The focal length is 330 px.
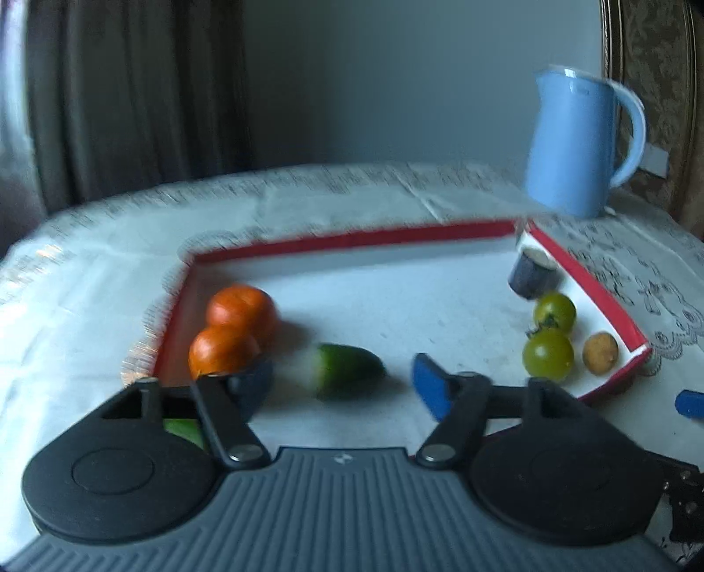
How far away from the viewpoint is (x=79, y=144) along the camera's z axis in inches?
18.67

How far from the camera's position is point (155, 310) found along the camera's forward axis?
0.238 metres

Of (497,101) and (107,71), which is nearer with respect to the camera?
(107,71)

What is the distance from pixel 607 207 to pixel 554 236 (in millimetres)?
198

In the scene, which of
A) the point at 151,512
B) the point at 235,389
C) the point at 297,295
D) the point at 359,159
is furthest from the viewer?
the point at 359,159

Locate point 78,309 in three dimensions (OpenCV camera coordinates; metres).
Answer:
(-0.251, 0.028, 0.235)

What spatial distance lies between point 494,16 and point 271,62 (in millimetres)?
809

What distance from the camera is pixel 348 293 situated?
250 millimetres

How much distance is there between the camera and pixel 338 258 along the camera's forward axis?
271 millimetres

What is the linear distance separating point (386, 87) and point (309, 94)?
0.894 ft

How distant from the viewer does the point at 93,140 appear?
516mm

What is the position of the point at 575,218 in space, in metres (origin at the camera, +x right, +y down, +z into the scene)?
(0.351, -0.094, 0.402)

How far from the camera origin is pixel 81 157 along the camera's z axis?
0.489 m

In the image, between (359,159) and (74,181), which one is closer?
(74,181)

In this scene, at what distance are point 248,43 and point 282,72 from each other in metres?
0.189

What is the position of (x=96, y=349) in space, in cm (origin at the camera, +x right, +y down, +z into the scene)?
(-19.1, 5.4, 19.6)

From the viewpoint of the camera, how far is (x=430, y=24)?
0.826 metres

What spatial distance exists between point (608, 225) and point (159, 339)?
58.4cm

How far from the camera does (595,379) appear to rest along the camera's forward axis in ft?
0.545

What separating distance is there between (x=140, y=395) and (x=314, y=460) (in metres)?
0.062

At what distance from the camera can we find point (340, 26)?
872mm

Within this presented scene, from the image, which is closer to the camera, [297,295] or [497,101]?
[297,295]

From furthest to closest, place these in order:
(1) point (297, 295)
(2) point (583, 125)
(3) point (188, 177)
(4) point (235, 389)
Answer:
(3) point (188, 177) → (2) point (583, 125) → (1) point (297, 295) → (4) point (235, 389)
